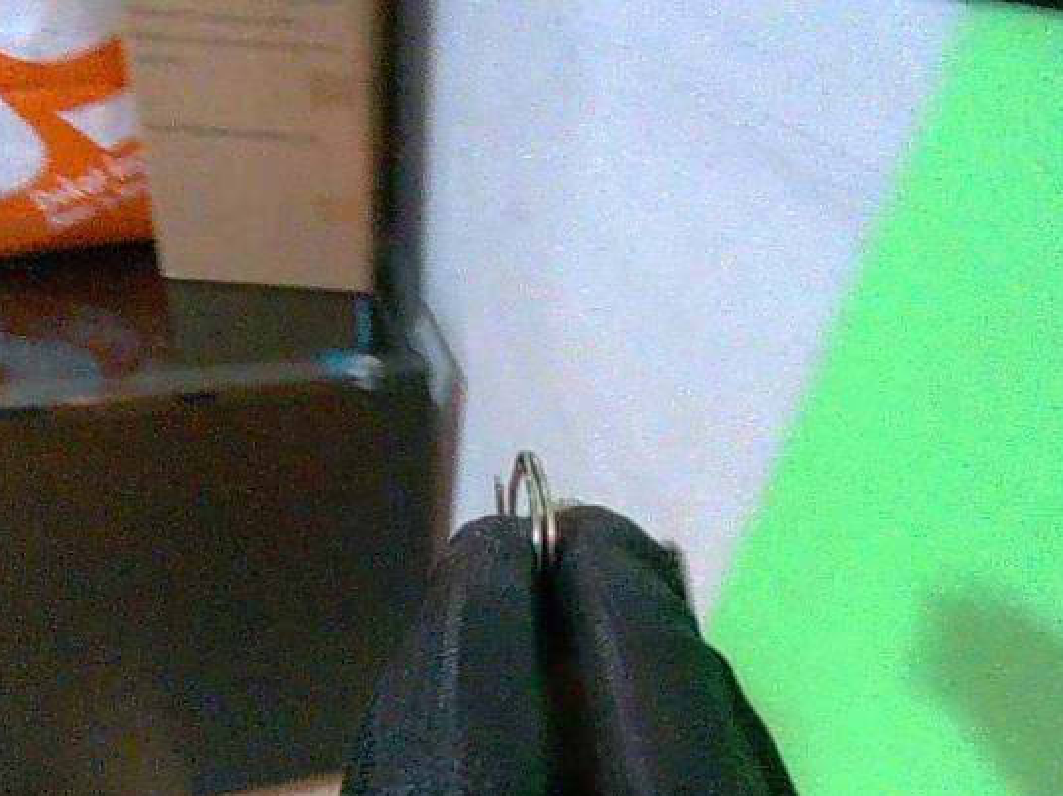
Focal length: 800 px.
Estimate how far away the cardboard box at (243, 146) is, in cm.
55.1
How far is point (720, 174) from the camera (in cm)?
23.5
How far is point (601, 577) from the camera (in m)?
0.076
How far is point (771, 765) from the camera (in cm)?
6.3
